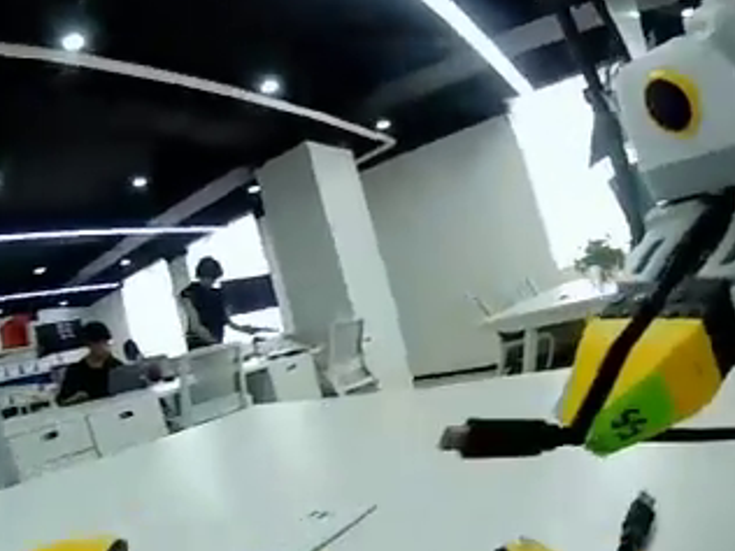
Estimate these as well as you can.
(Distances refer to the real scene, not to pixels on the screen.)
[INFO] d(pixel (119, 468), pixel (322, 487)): 32.6 centimeters
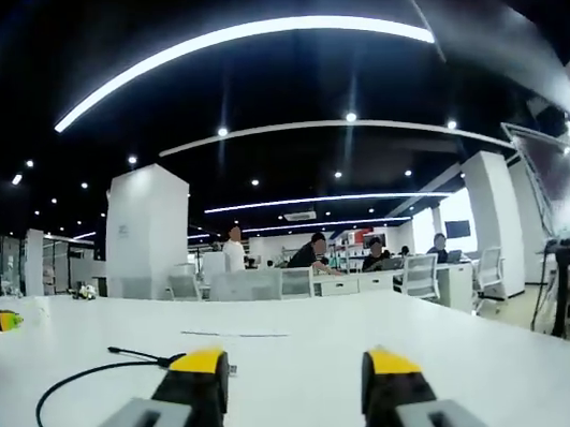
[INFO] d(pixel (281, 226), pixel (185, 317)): 483.9 centimeters
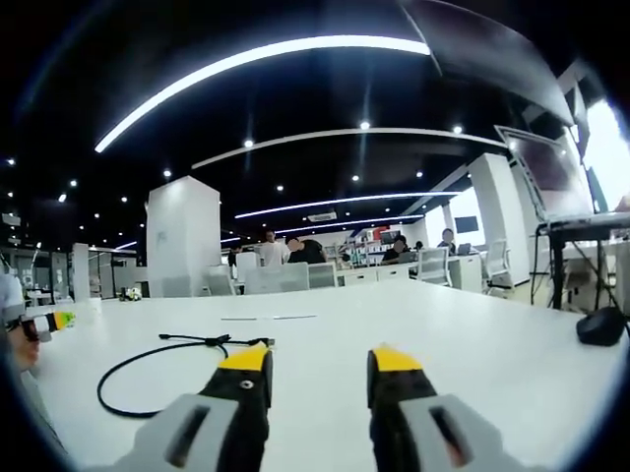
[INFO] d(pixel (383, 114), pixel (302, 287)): 273.6 centimeters
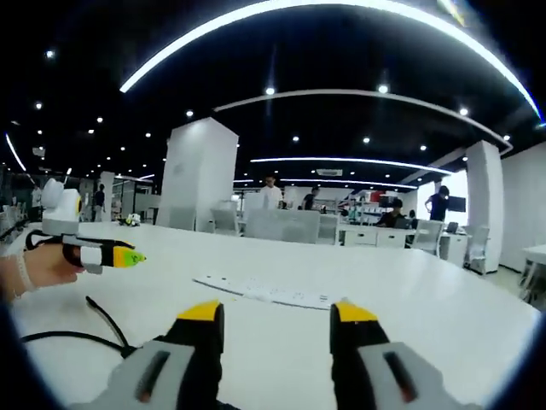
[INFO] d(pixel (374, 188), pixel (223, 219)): 474.3 centimeters
